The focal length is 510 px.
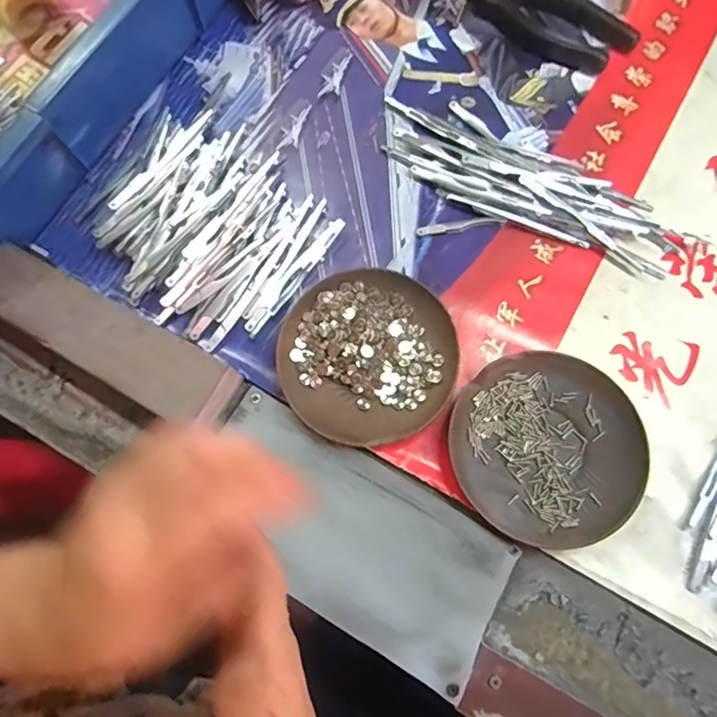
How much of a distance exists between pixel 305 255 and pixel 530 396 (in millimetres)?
181

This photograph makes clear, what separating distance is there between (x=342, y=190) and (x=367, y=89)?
0.091 m

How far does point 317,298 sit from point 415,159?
0.133 metres

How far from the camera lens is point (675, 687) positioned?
29.1cm

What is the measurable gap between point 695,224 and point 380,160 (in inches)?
8.98

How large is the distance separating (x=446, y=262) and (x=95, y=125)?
0.291m

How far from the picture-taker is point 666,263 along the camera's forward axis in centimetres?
35.6

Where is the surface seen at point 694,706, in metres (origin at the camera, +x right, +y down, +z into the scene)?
(0.189, 0.196, 0.289)

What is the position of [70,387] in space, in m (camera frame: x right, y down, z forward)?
(-0.198, 0.020, 0.353)

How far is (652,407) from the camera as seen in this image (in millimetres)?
332

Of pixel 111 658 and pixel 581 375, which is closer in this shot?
pixel 111 658

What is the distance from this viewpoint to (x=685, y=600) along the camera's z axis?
300mm

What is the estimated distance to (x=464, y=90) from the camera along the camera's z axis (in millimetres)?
399

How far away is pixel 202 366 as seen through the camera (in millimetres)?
318

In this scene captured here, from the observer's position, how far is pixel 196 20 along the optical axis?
406mm

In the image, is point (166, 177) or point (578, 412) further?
point (166, 177)

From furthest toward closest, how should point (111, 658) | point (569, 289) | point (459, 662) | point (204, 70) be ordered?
point (204, 70) → point (569, 289) → point (459, 662) → point (111, 658)

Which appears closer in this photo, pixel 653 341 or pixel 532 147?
pixel 653 341

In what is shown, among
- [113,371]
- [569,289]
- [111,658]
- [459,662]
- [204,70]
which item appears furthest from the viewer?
[204,70]

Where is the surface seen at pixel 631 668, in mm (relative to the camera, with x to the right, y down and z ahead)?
(156, 178, 294)

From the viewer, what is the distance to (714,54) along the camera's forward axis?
1.294 ft

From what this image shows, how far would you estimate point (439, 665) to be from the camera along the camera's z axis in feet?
0.956

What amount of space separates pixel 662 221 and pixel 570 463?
0.182m
